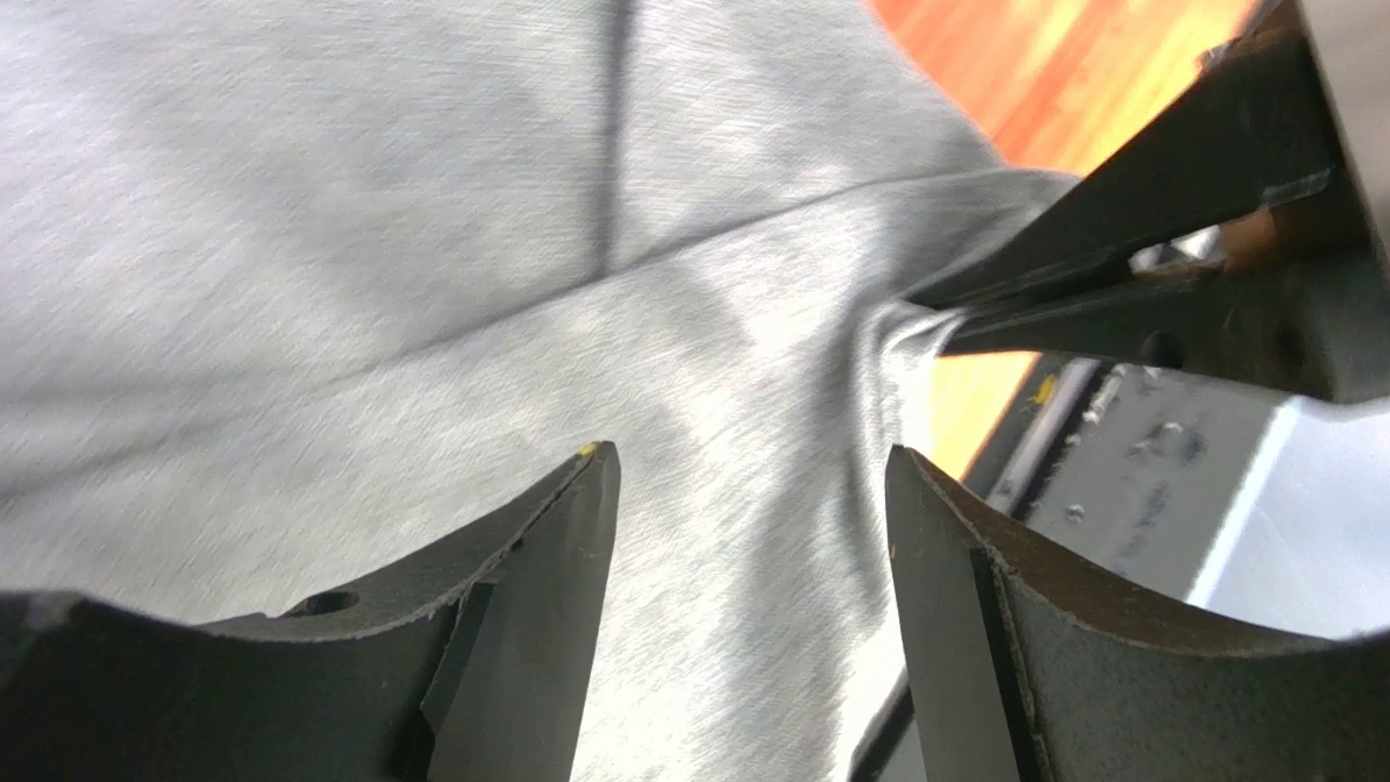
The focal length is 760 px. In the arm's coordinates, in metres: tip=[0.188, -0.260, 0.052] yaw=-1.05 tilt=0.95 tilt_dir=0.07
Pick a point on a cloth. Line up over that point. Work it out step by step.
Cloth: at (468, 207)
Going straight down, the gripper lands at: (657, 437)
Offset right in the picture ≈ -0.046 m
Offset up in the picture ≈ 0.053 m
Picture right, in the arm's axes = (cos(yaw), sin(yaw)) = (cos(-1.05), sin(-1.05)) = (0.498, -0.867)
Picture up, in the arm's axes = (-sin(yaw), cos(yaw)) = (0.867, 0.498)
Move = offset right × picture right + offset up × picture up = -0.046 × (0.498, -0.867) + 0.053 × (0.867, 0.498) = (0.023, 0.066) m
Goal = tip + move = (0.188, -0.260) + (0.023, 0.066) = (0.211, -0.194) m
Distance to move = √(0.023² + 0.066²) = 0.070 m
Lined up already (within 0.02 m)? 0.070 ≥ 0.02, so no
